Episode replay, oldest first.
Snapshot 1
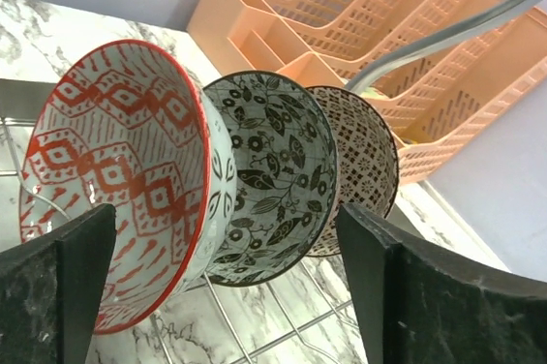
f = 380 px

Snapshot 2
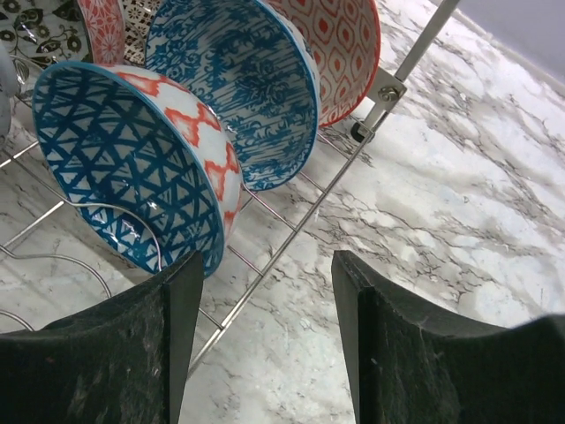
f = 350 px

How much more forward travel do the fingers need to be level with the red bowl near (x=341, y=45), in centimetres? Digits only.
18.5
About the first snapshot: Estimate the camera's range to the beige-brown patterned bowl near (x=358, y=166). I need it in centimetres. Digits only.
24.9
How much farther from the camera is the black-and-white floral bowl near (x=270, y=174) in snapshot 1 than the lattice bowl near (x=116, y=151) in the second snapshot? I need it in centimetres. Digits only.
5.0
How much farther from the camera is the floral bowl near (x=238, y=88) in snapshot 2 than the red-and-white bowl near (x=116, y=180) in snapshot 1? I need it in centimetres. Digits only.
4.6
